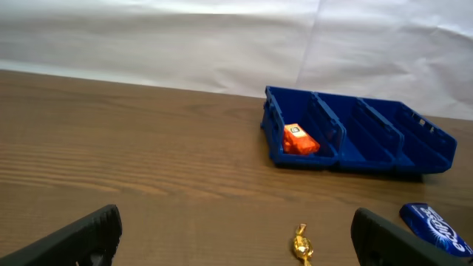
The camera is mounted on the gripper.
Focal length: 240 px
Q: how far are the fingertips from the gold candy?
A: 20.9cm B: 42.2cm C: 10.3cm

A

